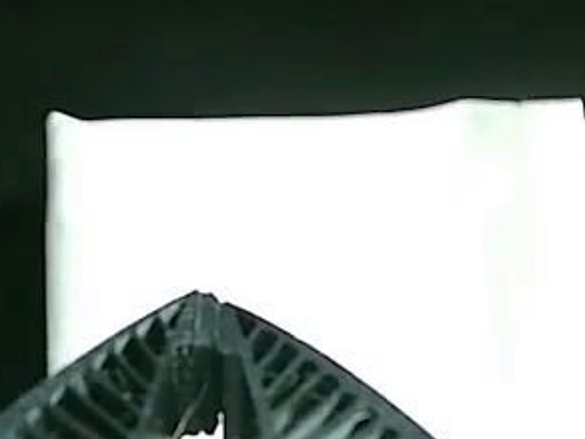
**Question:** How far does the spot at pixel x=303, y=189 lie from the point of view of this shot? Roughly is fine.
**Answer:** roughly 28 centimeters

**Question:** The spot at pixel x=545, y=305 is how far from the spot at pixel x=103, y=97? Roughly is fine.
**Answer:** roughly 16 centimeters

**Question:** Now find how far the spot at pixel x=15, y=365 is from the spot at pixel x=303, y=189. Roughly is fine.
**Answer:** roughly 11 centimeters

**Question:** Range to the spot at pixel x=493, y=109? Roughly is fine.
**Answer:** roughly 30 centimeters

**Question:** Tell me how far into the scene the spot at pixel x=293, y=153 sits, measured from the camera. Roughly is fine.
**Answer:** roughly 28 centimeters

